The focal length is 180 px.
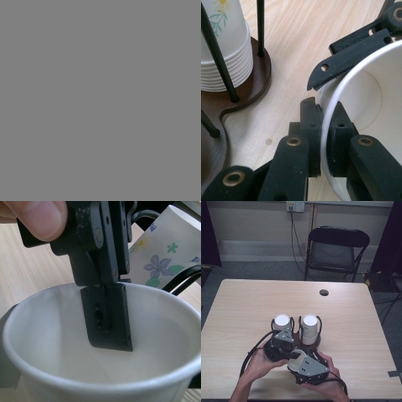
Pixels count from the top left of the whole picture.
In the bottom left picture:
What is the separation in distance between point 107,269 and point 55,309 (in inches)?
1.29

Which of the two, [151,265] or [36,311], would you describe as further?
[151,265]

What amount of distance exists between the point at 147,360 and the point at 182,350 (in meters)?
0.02

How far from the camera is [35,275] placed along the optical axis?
0.24m

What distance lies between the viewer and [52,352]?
0.09 metres

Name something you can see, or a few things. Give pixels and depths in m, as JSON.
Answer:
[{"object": "white paper cup", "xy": [75, 326], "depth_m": 0.097}]

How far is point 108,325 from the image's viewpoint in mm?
85

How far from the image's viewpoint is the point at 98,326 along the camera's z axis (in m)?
0.09

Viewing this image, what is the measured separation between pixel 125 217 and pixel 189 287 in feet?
1.37

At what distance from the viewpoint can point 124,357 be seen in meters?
0.10

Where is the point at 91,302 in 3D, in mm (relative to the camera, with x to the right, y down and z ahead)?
(-4, 0, 83)

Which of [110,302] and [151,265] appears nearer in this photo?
[110,302]

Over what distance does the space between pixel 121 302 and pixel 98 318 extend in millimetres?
13

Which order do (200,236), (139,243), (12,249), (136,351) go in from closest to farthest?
(136,351) → (200,236) → (139,243) → (12,249)

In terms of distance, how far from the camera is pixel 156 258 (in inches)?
6.82

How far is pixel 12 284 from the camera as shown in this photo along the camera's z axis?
211mm

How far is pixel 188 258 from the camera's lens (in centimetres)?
17.0

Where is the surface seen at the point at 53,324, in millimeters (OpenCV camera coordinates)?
(-24, 12, 91)
